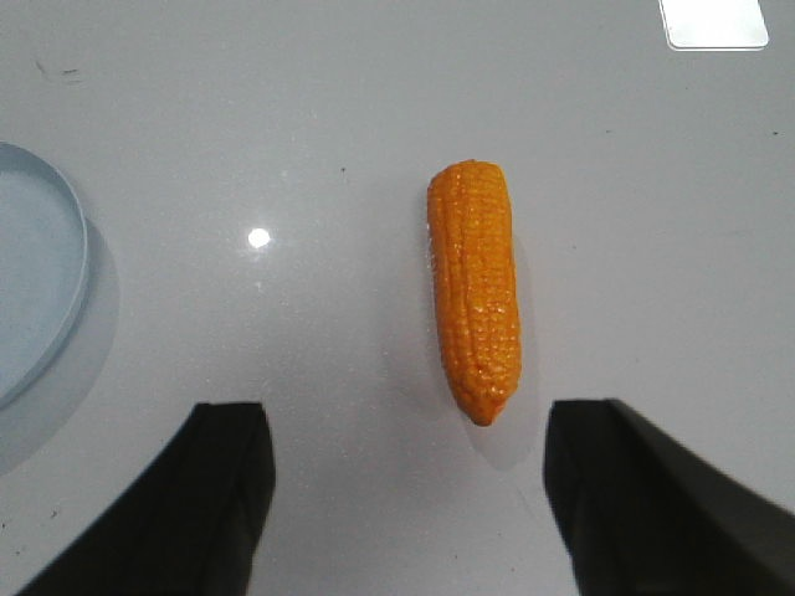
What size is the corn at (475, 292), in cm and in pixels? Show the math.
True span: about 13.3 cm
Edge pixels: (465, 162), (486, 424)
Span in the image = sqrt((486 - 465)^2 + (424 - 162)^2) = 263 px
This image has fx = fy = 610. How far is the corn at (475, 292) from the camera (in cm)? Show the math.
Distance from the camera = focal length * true span / span in the image = 610 * 13.3 / 263 = 30.8 cm
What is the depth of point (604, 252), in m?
0.338
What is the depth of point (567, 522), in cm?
10.0
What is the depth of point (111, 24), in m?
0.427
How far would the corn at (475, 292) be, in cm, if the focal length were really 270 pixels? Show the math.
Distance from the camera = focal length * true span / span in the image = 270 * 13.3 / 263 = 13.7 cm
